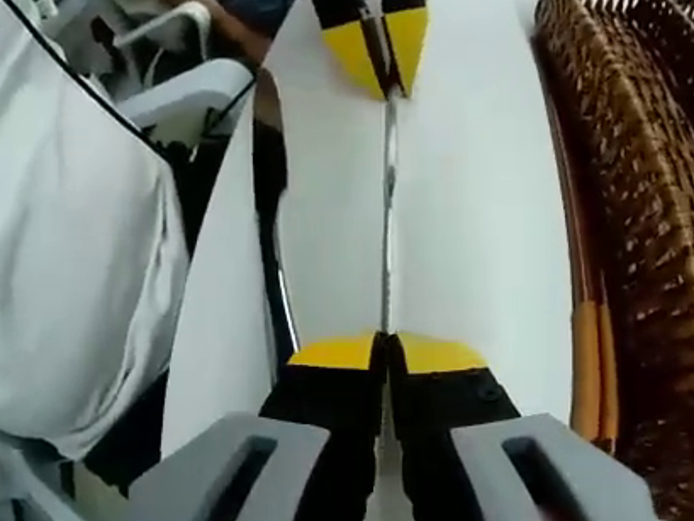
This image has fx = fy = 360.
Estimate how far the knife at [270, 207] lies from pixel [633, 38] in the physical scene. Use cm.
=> Just about 25.7 centimetres.
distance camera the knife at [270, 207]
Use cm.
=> It's roughly 16.6 centimetres from the lens.
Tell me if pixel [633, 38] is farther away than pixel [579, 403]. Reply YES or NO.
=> YES
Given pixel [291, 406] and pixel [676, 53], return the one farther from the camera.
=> Pixel [676, 53], I'd say.
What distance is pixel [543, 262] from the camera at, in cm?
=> Estimated at 12.9 centimetres.
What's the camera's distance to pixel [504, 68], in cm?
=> Approximately 16.8 centimetres.
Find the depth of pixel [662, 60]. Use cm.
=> Close to 13.4 centimetres.
